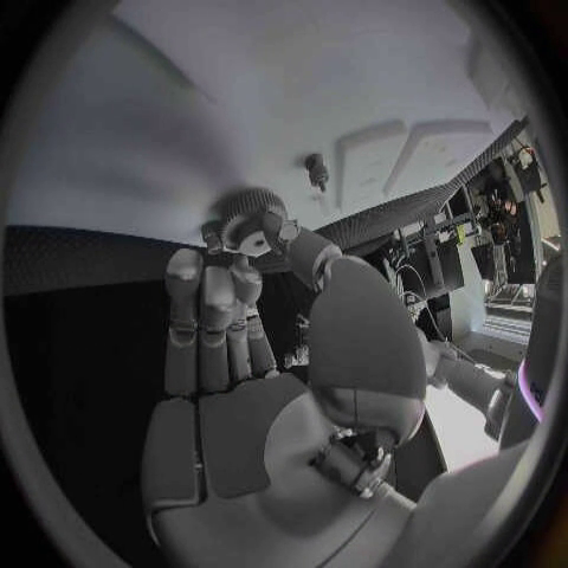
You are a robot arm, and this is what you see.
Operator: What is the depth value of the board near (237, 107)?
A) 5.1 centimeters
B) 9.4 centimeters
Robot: A
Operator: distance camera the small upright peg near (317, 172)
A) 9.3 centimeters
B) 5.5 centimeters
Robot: A
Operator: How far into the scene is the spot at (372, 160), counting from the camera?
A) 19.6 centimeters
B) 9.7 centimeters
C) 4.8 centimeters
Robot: B
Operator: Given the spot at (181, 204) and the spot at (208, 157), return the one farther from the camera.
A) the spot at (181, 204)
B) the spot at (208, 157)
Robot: A
